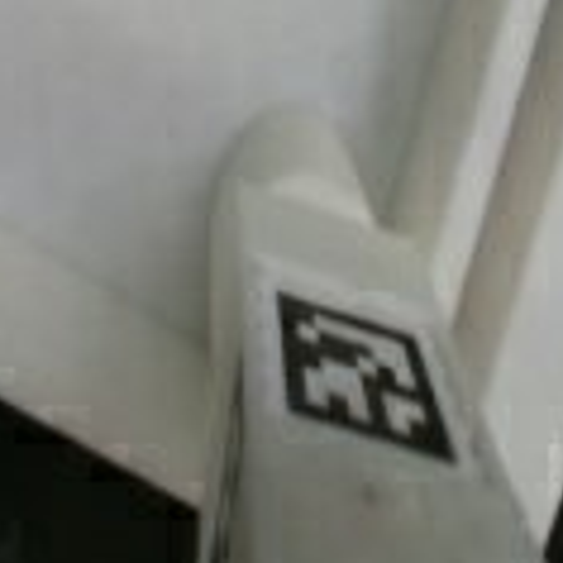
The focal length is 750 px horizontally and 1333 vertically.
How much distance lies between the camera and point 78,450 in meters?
0.163

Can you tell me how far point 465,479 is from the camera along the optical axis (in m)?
0.082

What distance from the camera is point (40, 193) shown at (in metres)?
0.149

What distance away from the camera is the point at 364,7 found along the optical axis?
14.7cm

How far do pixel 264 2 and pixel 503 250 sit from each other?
52 millimetres

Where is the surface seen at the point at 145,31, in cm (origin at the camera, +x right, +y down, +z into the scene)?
(-2.6, -2.7, 14.5)

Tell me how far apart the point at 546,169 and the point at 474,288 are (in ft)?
0.057

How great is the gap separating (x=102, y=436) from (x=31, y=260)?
30mm

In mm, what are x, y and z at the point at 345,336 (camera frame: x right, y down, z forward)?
(8, 4, 94)

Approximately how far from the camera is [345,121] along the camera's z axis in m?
0.152

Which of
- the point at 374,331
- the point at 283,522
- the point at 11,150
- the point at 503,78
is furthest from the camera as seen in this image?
the point at 11,150

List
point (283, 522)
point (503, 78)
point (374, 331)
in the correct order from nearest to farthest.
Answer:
point (283, 522), point (374, 331), point (503, 78)

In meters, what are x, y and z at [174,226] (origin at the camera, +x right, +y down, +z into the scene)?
(-0.022, -0.006, 0.153)

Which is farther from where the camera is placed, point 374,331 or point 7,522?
point 7,522

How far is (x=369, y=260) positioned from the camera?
0.111 metres

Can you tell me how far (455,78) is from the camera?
139 mm

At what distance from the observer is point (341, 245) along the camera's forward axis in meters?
0.111

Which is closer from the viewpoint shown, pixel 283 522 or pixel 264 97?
pixel 283 522

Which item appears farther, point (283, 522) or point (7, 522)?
point (7, 522)

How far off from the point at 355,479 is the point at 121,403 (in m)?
0.072

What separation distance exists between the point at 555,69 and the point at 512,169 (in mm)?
12

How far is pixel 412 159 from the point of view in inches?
5.98
